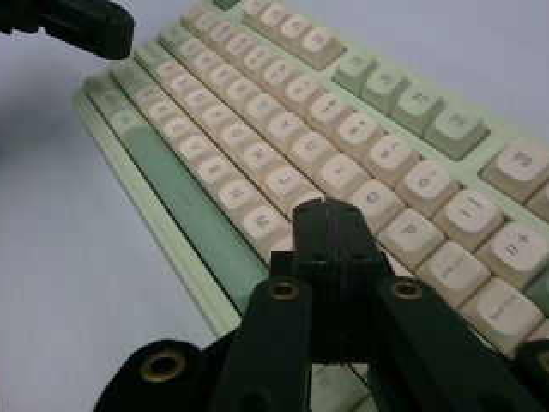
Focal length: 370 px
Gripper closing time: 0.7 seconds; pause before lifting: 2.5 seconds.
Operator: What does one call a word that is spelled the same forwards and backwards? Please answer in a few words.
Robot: It is a palindrome
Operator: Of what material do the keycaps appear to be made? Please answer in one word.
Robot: Plastic
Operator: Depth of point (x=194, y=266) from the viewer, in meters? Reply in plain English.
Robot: It's 0.153 m away.
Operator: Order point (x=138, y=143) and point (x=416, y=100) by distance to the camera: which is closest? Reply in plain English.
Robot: Point (x=416, y=100) sits closer.
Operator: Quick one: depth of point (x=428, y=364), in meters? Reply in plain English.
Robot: Estimated at 0.047 m.
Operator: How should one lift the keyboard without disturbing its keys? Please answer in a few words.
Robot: Grip the outer case edges
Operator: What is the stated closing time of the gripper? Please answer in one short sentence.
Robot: The gripper closing time is 0.7 seconds.
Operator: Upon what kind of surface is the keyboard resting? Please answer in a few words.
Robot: A smooth, pale, plain surface
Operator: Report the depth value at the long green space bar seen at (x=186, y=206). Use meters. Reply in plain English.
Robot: Roughly 0.165 m from the viewpoint.
